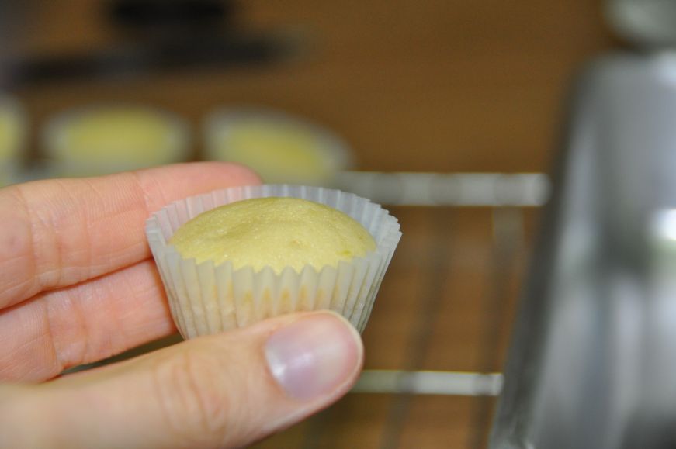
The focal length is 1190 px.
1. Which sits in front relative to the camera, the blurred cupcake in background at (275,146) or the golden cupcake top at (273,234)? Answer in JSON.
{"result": "golden cupcake top"}
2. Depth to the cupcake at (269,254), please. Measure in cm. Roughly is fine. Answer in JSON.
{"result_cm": 20}
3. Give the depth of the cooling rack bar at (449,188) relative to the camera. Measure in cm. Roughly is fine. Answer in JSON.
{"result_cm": 36}
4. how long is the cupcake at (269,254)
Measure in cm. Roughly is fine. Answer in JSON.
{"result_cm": 4}
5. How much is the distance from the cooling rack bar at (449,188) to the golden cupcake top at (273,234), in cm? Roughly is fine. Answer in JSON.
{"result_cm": 17}
